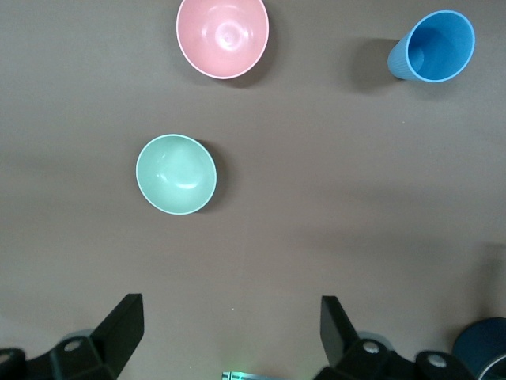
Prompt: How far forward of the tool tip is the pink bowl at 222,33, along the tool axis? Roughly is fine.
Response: 0.35 meters.

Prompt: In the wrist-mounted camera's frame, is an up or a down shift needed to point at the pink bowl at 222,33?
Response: Up.

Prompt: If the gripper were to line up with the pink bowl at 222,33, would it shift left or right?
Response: Left.

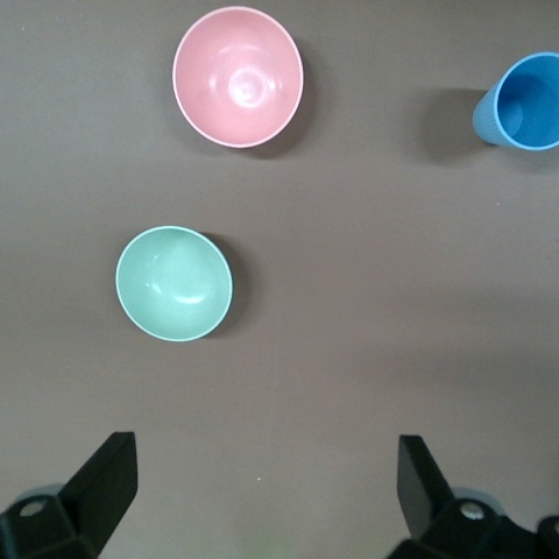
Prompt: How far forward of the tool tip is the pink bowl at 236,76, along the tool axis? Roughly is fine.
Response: 0.37 meters.

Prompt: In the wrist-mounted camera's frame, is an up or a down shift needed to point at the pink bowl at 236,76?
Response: Up.

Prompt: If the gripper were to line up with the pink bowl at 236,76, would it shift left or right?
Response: Left.

